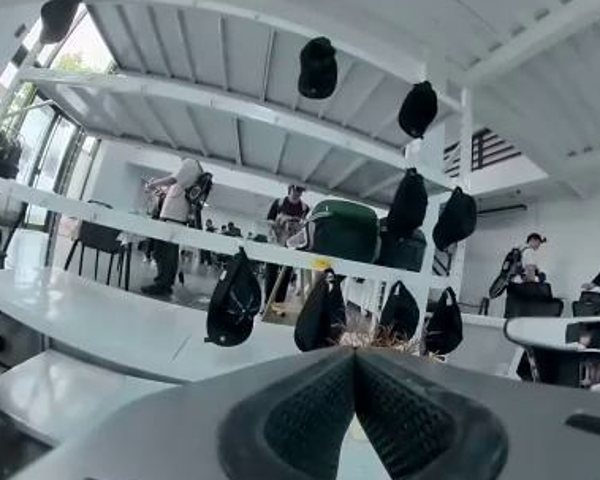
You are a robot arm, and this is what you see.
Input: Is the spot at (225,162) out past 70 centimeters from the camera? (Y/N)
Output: Y
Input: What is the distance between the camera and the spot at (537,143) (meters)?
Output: 1.794 meters
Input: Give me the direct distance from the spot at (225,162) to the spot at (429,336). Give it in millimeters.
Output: 1293 millimeters
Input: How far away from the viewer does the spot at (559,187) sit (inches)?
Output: 93.4 inches
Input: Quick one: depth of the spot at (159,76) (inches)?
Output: 46.9 inches
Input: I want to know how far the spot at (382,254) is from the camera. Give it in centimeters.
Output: 98.4 centimeters
